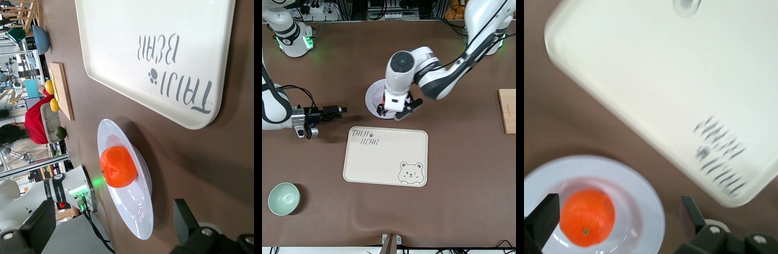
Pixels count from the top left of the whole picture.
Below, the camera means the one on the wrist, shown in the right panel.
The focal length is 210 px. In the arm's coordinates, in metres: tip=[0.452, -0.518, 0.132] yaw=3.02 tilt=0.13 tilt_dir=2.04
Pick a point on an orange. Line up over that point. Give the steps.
Orange: at (588, 217)
Where the gripper would land: (619, 155)
Error right in the image ≈ -0.039 m
Error up in the image ≈ -0.055 m
Image right, in the arm's axes = (cos(yaw), sin(yaw)) = (cos(3.02), sin(3.02)) = (-0.993, 0.121)
Image up, in the arm's axes = (-sin(yaw), cos(yaw)) = (-0.121, -0.993)
Move = error right · image right + error up · image up = -0.039 · (-0.993, 0.121) + (-0.055) · (-0.121, -0.993) = (0.045, 0.050) m
Goal = tip + move = (0.452, -0.518) + (0.045, 0.050) = (0.497, -0.468) m
Distance to move = √(0.045² + 0.050²) = 0.067 m
Lined up already (within 0.02 m)? 0.067 ≥ 0.02, so no
